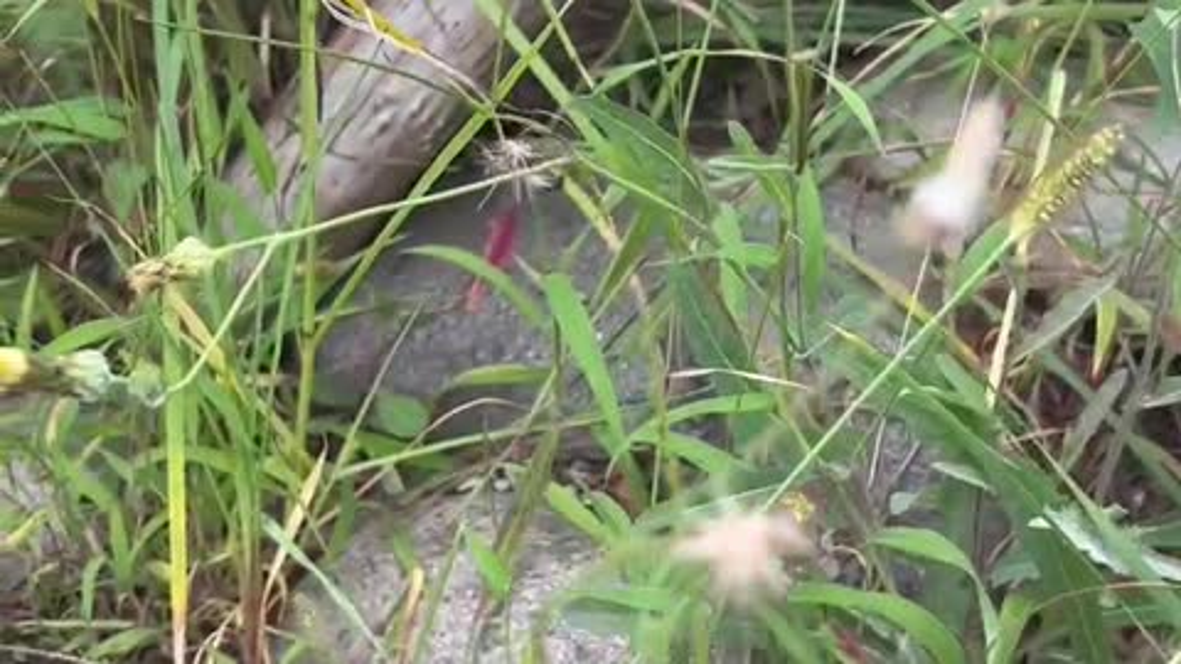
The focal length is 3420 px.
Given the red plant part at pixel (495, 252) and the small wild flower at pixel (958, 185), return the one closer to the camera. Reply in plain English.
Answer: The closer one is the small wild flower.
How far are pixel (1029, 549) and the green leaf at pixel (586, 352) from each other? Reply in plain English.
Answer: Just about 13.5 cm.
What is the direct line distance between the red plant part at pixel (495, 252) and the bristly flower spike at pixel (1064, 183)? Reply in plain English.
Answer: Roughly 28.1 cm.
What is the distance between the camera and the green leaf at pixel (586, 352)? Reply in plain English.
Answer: Close to 91.0 cm.
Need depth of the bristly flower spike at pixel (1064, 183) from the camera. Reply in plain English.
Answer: 78.4 cm, roughly.
